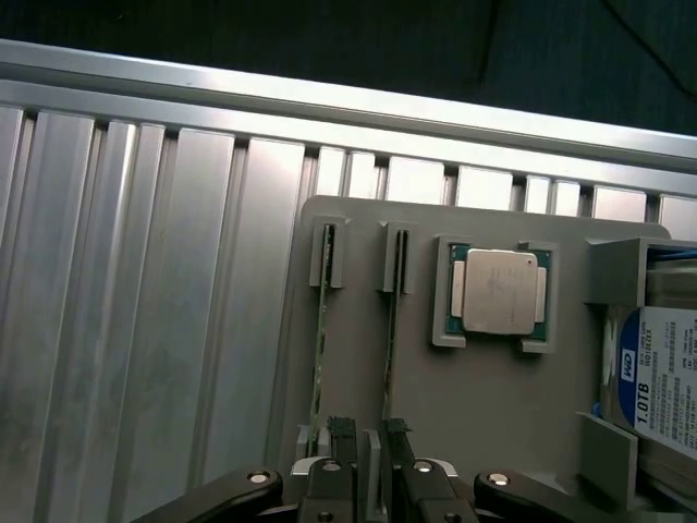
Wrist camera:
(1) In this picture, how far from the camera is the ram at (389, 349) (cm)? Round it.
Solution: 22 cm
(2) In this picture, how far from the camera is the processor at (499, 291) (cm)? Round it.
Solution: 22 cm
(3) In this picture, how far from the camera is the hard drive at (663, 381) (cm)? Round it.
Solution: 19 cm
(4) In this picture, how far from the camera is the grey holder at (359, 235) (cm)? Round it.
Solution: 23 cm
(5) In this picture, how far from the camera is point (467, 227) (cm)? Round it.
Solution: 24 cm
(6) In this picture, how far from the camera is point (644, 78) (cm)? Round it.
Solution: 117 cm
